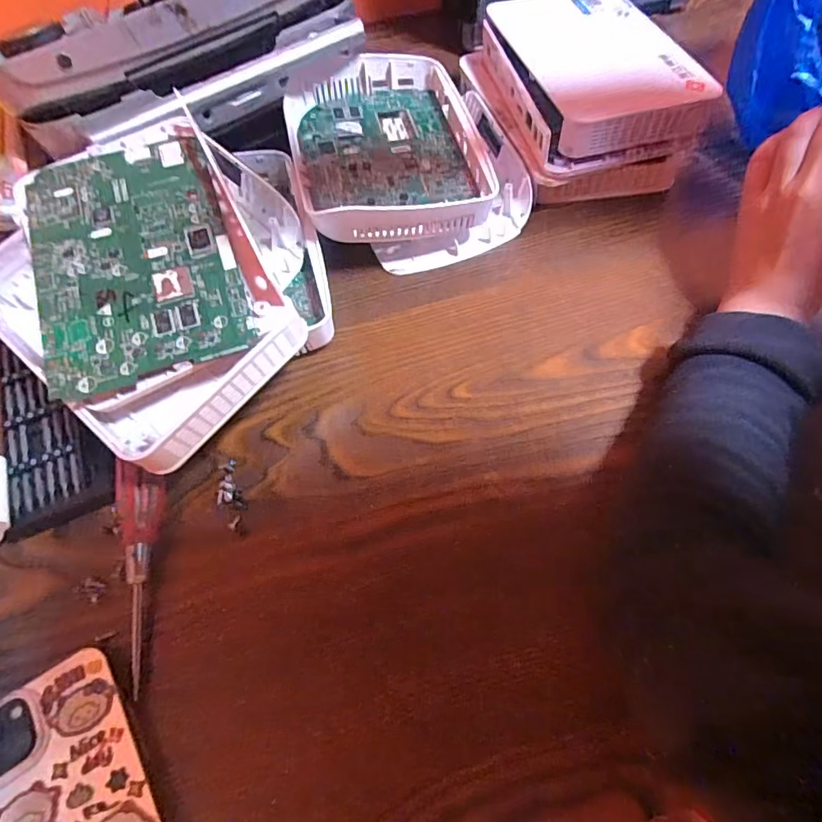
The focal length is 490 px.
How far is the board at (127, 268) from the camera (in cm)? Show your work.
Edges: (85, 153), (152, 377)
Physical size ≈ 13.3 cm
Size in the image = √((152 − 85)² + (377 − 153)²) = 234 px
Depth = focal length × physical size / size in the image = 490 × 13.3 / 234 = 27.9 cm
